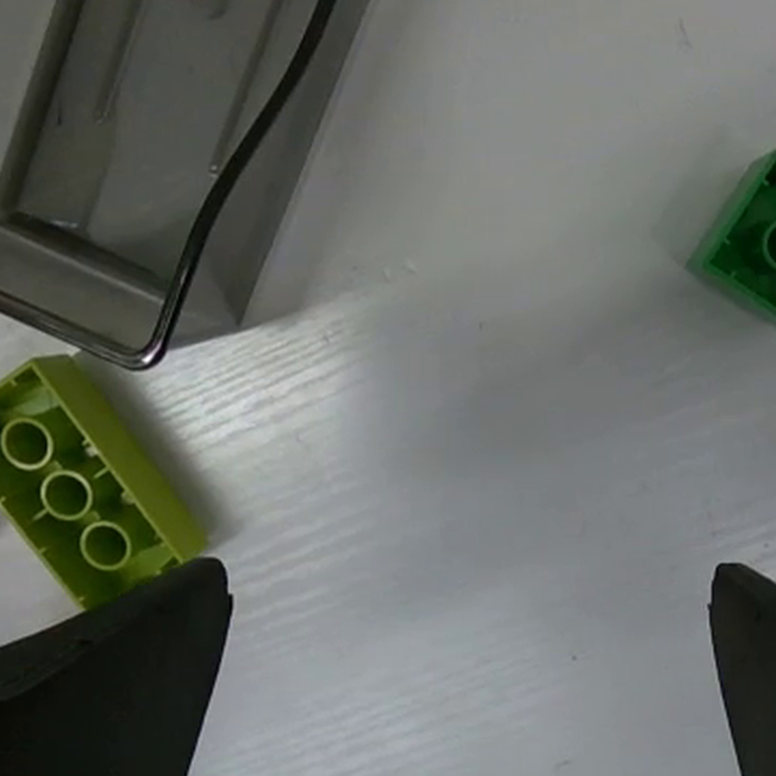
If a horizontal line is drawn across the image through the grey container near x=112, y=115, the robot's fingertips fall below it.
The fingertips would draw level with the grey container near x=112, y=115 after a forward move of 12.6 centimetres.
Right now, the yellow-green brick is 12.9 centimetres from the gripper tips.
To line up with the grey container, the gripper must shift left.
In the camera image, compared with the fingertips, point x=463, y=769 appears lower.
